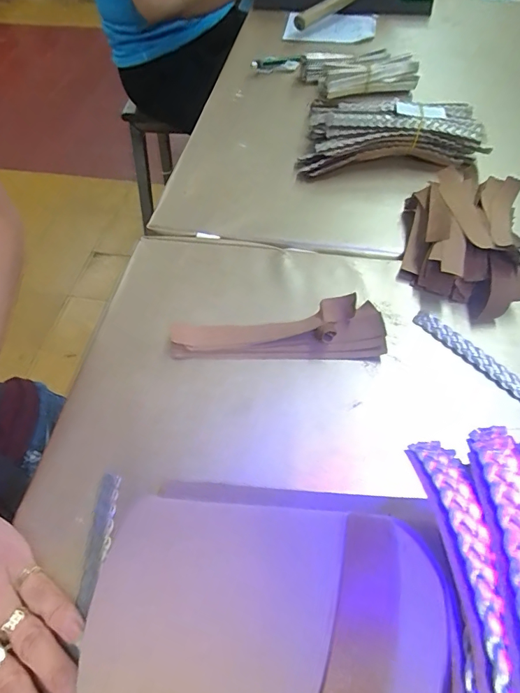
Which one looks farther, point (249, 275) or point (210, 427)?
point (249, 275)

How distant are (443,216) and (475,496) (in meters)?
0.274

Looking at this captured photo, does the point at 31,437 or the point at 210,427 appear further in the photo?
the point at 31,437

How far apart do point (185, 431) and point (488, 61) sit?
1.850 ft

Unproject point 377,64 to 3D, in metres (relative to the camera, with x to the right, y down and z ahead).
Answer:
(0.135, -0.323, 0.483)

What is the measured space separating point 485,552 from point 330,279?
10.16 inches

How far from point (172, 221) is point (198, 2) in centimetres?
51.0

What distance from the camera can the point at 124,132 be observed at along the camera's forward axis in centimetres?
244.7

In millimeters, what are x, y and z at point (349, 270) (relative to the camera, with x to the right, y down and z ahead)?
(79, -67, 371)

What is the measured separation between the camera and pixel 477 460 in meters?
0.172

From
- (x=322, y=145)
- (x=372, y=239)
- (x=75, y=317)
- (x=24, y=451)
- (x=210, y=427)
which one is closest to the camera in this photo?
(x=210, y=427)

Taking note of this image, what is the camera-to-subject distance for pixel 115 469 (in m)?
0.278

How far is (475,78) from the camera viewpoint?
0.562m

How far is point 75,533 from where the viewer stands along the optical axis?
26.1 centimetres

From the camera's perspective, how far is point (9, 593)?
22.7 centimetres

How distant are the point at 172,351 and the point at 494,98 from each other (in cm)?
62.9

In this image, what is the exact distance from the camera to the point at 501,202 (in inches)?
14.55

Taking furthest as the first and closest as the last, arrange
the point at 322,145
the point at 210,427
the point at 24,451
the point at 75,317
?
the point at 75,317, the point at 322,145, the point at 24,451, the point at 210,427

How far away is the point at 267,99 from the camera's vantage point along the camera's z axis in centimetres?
54.0

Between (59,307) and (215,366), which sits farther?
(59,307)

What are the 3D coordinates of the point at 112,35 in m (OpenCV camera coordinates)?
(-0.262, -0.553, 0.751)

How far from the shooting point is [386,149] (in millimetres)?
432

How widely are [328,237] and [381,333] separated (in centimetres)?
12.7
